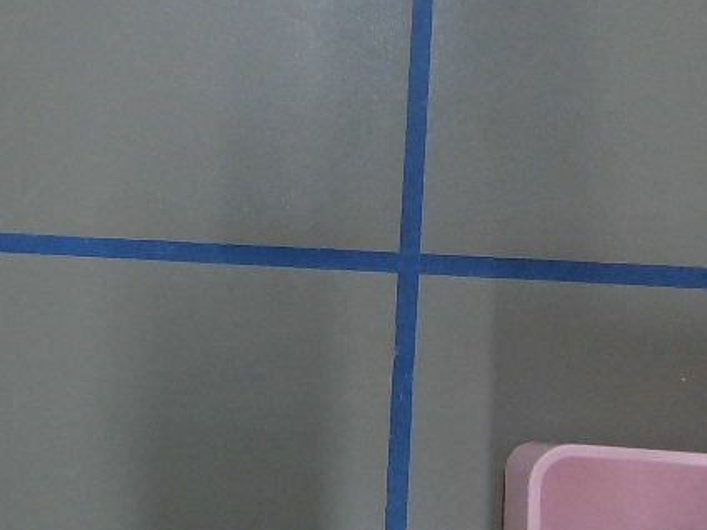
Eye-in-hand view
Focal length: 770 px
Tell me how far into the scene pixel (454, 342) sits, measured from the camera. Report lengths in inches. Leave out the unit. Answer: 14.6
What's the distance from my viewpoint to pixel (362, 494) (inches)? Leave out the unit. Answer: 14.3
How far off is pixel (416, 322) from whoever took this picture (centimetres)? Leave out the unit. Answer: 37.1
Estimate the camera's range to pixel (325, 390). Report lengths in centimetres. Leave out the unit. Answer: 36.9
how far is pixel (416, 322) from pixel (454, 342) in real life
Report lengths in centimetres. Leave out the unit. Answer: 2.0
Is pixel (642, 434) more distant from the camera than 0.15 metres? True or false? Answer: True
